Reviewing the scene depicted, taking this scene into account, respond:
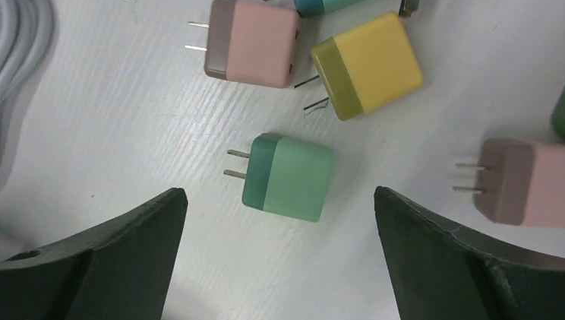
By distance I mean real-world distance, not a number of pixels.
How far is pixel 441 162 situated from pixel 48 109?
25.9cm

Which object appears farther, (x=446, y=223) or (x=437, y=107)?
(x=437, y=107)

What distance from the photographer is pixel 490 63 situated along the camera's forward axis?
17.0cm

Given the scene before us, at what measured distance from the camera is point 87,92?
8.56 inches

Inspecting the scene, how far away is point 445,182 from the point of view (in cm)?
18.7

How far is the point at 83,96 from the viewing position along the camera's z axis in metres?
0.219

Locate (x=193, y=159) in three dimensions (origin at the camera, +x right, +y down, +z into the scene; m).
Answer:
(-0.058, 0.000, 0.213)

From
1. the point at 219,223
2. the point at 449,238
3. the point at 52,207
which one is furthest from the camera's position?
the point at 52,207

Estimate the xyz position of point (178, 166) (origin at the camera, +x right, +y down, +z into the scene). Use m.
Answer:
(-0.069, 0.005, 0.217)

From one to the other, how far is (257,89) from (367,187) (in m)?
0.088

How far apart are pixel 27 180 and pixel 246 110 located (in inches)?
7.06

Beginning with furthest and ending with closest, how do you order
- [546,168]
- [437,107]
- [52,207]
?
[52,207], [437,107], [546,168]

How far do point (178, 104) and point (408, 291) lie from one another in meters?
0.166

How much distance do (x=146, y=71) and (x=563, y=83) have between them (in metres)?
0.233

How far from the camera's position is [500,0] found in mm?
163

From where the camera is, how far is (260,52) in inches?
6.49

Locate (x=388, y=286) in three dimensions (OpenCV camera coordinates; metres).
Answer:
(0.067, 0.079, 0.206)

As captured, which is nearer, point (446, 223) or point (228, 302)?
point (446, 223)

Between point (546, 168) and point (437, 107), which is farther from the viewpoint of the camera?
point (437, 107)

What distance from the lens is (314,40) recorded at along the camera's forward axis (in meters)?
0.183

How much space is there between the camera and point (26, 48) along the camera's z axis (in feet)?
0.693

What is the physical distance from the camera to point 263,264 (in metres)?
0.219
